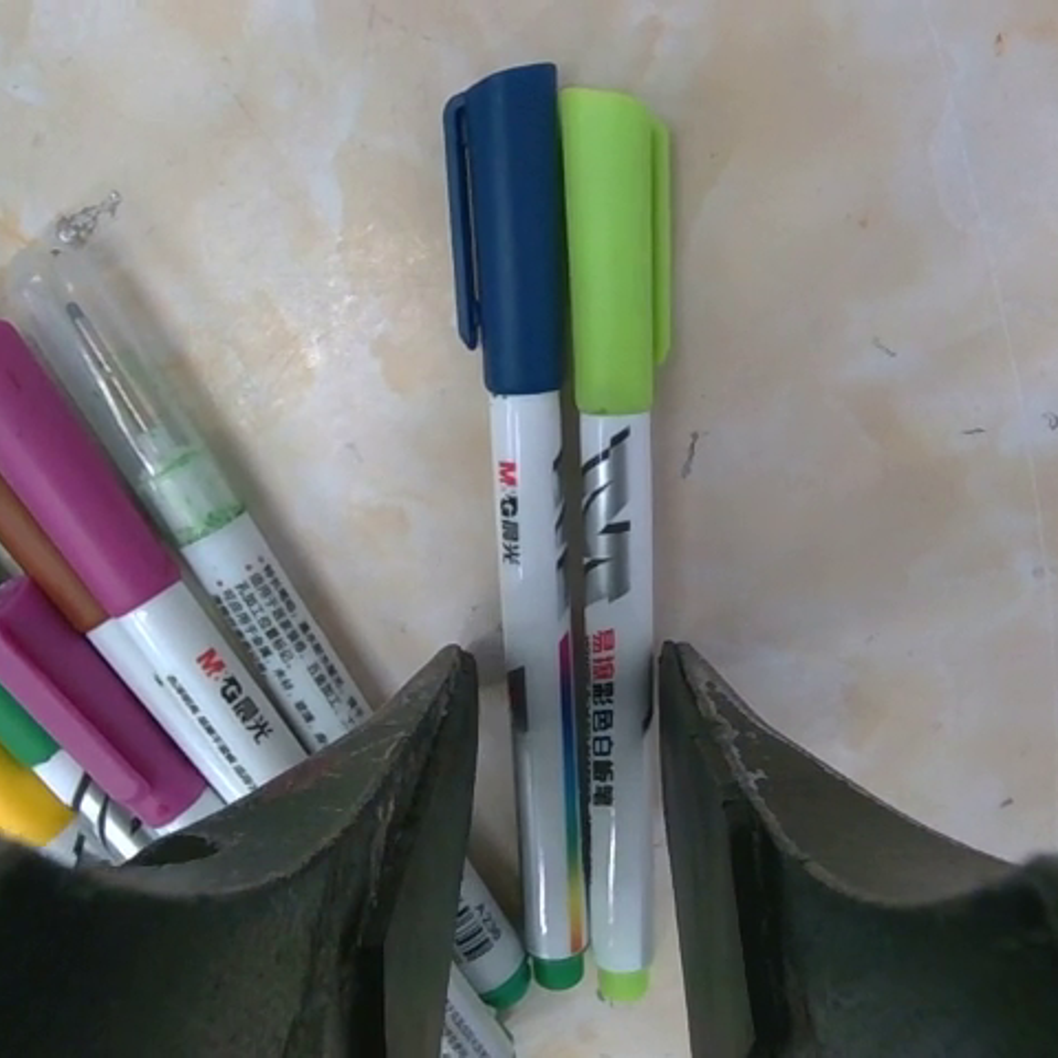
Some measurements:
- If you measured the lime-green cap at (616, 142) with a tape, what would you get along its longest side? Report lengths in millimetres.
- 41 mm or so.
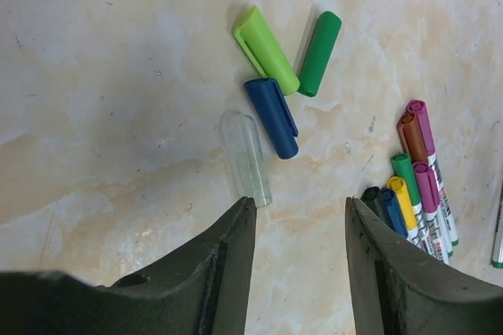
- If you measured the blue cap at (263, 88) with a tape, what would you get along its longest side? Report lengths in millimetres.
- 40 mm or so.
